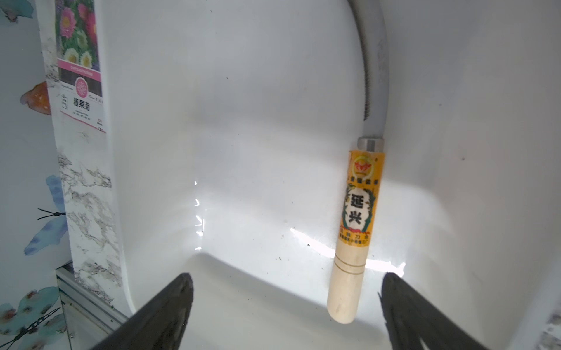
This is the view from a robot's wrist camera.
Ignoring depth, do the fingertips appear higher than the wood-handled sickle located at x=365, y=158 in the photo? no
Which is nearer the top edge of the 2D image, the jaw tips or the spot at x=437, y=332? the jaw tips
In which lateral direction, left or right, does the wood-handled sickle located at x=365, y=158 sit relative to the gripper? right
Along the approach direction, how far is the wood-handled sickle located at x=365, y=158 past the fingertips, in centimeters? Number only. 5.9
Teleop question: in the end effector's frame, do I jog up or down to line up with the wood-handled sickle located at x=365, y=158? up
